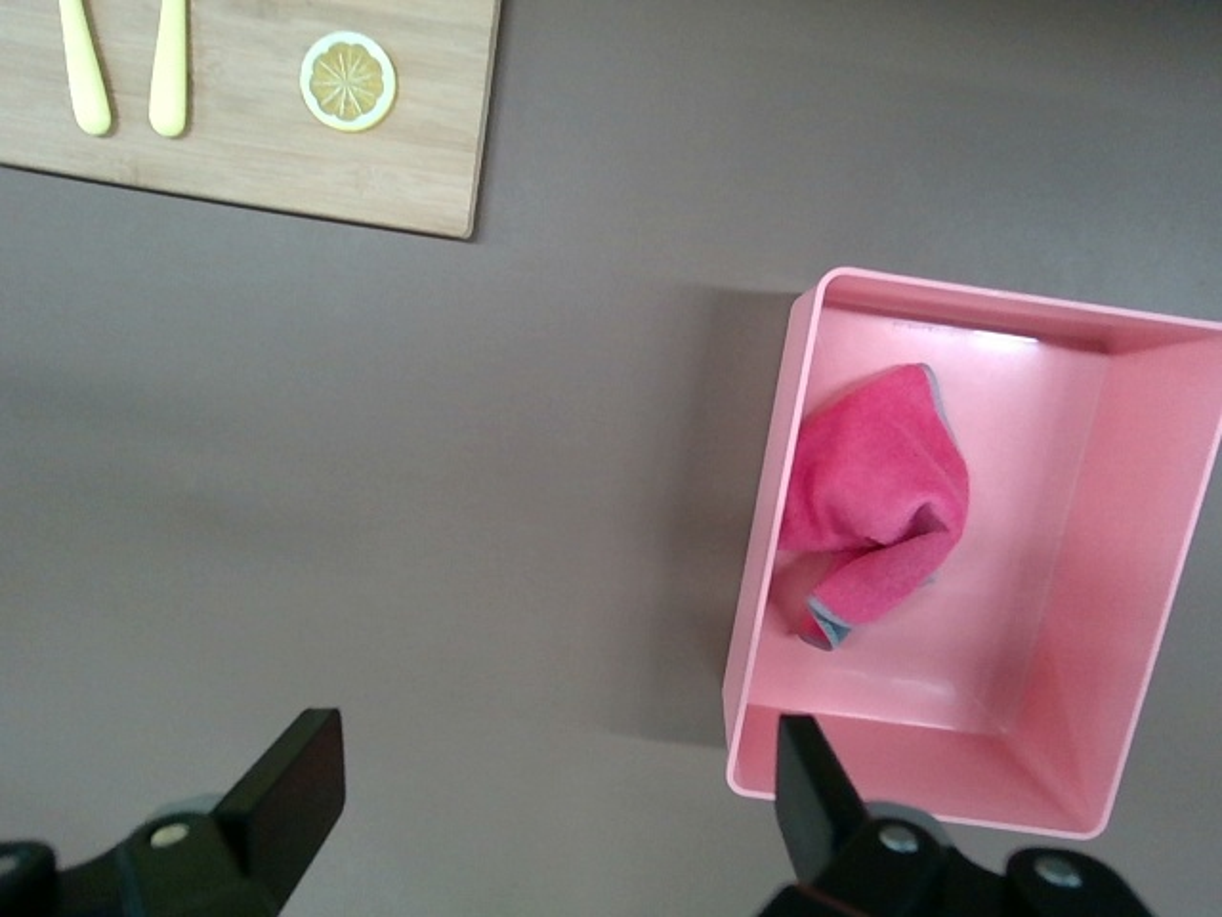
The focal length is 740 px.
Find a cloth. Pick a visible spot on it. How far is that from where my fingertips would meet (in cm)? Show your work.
Where the fingertips would meet: at (567, 730), depth ≈ 16.4 cm
Cloth: at (867, 509), depth ≈ 47.5 cm
Forward = object depth - fingertip depth = 47.5 - 16.4 = 31.1 cm
Right of the fingertips ≈ 17.3 cm
Down from the fingertips ≈ -2.9 cm
Straight-line distance = √(forward² + right² + down²) = √(31.1² + 17.3² + (-2.9)²) = 35.7 cm
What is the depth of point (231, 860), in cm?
10.5
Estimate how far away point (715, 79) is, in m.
0.477
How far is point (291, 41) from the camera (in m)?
0.462
